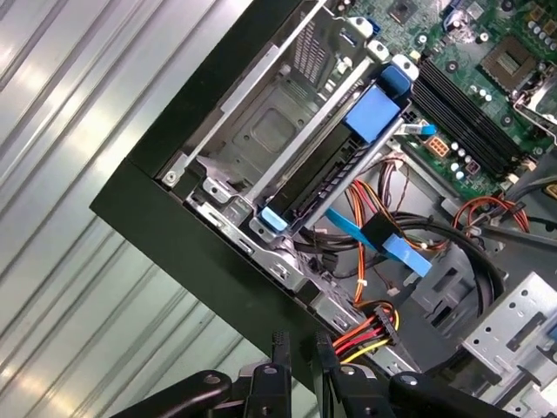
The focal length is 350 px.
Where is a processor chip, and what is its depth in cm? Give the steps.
Pixel: (509, 63)
Edge pixels: (494, 79), (525, 48)
Size in the image = √((525 − 494)² + (79 − 48)²) = 44 px
Real size ≈ 4.1 cm
Distance = focal length × real size / size in the image = 350 × 4.1 / 44 = 32.6 cm
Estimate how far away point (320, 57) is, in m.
0.260
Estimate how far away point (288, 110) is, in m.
0.353
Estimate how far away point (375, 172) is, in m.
0.356
